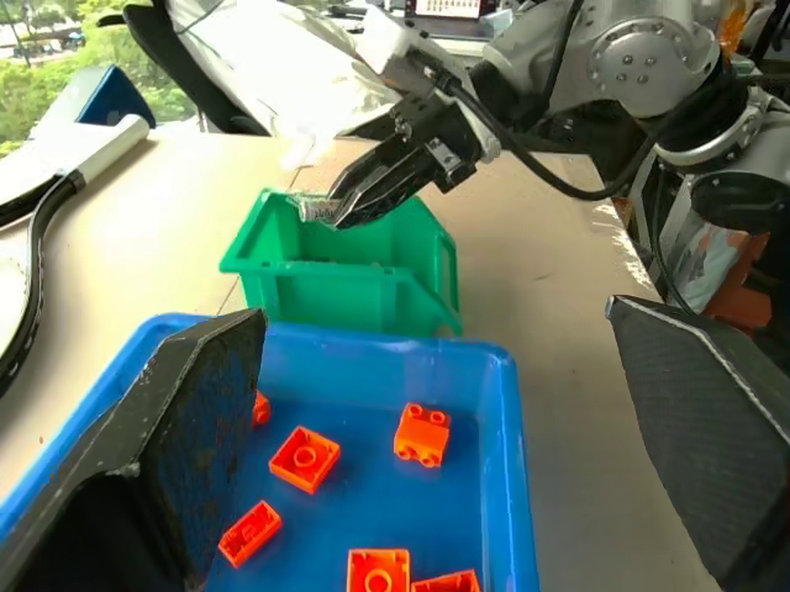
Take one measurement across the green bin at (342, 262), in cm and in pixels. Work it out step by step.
Actual size: about 18.2 cm
Edge pixels: (224, 257), (456, 268)
Size in the image = sqrt((456 - 224)^2 + (268 - 257)^2) = 232 px
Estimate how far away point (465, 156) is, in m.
0.288
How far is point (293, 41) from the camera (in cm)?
91.1
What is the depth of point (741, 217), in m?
0.332
